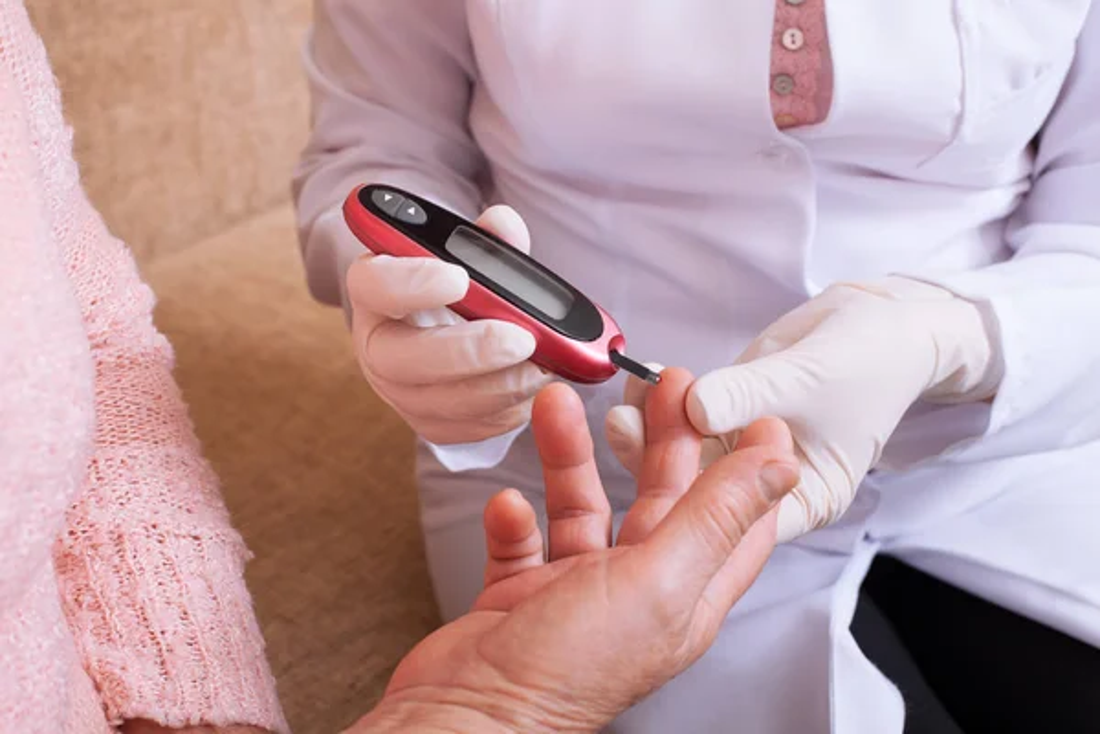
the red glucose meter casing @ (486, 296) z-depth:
653 mm
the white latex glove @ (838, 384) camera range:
673 mm
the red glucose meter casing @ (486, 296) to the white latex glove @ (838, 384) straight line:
141 mm
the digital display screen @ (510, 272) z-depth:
663 mm
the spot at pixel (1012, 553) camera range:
737 mm
